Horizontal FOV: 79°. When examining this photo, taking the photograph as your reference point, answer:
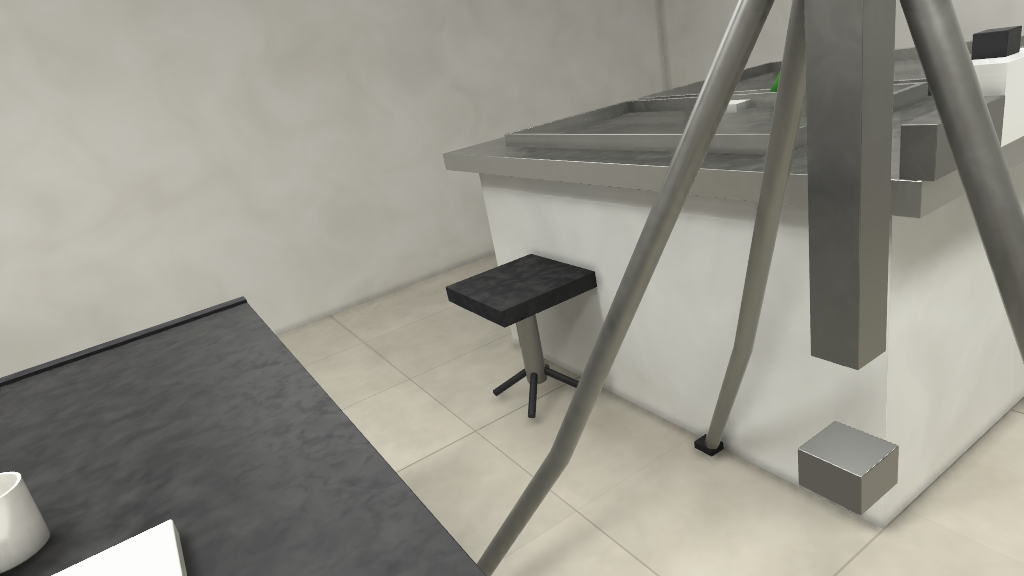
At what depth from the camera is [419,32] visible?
12.219 feet

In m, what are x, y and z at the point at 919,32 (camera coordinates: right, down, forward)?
(0.433, -0.272, 0.663)

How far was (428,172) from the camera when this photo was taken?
155.02 inches

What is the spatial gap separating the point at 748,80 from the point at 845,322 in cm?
260.6

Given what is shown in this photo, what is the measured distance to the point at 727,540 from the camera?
5.291 ft

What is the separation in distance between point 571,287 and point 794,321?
78.1cm

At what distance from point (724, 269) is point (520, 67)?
2874mm

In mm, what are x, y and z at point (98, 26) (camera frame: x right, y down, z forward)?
(-1922, -1215, 2896)

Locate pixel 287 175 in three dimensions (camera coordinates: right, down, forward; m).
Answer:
(-1.254, -0.629, 3.482)

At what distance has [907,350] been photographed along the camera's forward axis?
1430 mm

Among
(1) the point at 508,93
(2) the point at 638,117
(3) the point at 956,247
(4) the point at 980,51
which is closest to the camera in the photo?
(4) the point at 980,51

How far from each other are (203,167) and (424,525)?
3.079 meters

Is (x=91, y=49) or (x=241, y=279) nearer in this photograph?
(x=91, y=49)

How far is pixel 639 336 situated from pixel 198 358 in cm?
135.0

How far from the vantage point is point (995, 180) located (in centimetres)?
65.6

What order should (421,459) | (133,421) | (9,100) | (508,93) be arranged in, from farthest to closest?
(508,93)
(9,100)
(421,459)
(133,421)

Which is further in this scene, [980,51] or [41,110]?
[41,110]

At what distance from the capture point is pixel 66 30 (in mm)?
2837

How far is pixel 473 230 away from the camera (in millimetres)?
4199

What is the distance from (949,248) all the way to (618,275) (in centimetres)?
92.6

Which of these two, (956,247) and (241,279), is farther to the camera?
(241,279)

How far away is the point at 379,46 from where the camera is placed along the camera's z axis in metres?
3.613

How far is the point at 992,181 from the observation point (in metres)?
0.656
